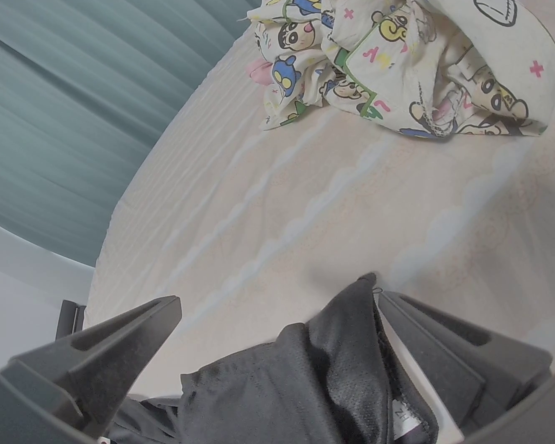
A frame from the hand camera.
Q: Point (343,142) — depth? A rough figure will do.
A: The scene depth at point (343,142) is 174 millimeters.
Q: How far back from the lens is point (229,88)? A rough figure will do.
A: Point (229,88) is at a depth of 473 millimeters.
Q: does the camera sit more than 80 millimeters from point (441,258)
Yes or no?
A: Yes
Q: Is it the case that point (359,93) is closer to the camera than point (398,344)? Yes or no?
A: No
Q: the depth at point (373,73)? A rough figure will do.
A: Measured from the camera, point (373,73) is 115 millimeters away.
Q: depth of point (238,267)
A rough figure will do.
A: The scene depth at point (238,267) is 207 millimeters.
